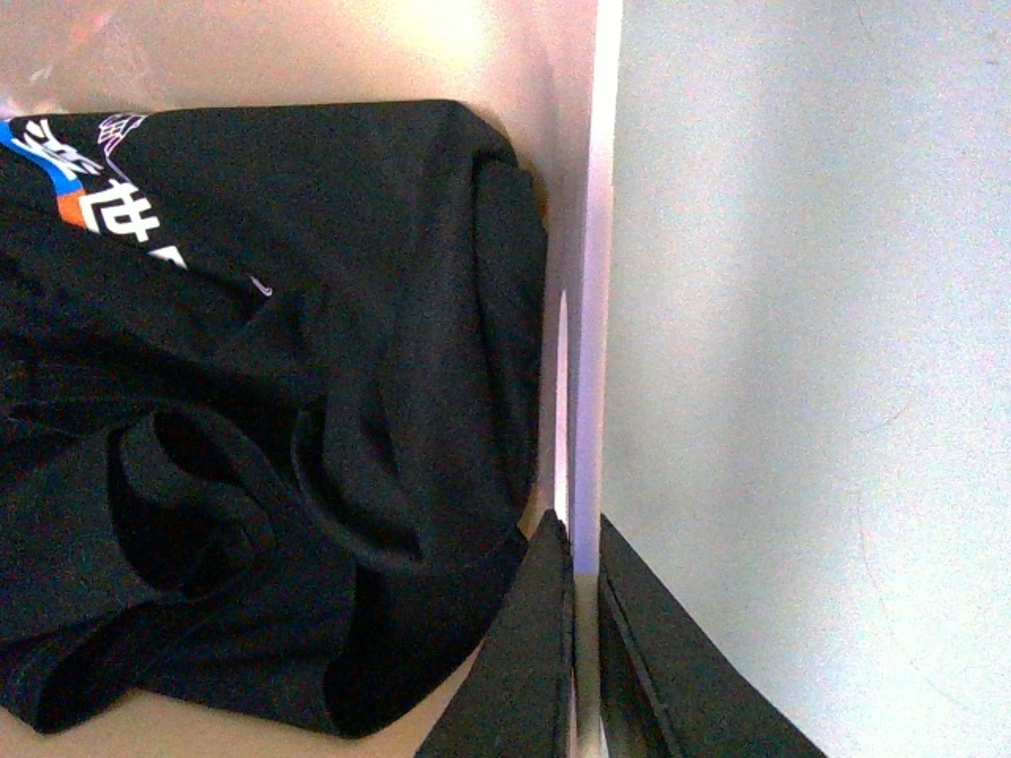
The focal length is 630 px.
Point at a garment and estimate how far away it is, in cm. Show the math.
Location: (283, 349)
Endpoints: (273, 108), (273, 717)
Size in the image = 717 - 108 = 609 px
Actual size ~ 23.6 cm
Distance = focal length * actual size / size in the image = 630 * 23.6 / 609 = 24.4 cm
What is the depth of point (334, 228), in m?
0.229
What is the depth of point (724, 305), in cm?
30.9
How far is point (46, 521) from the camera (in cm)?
25.3
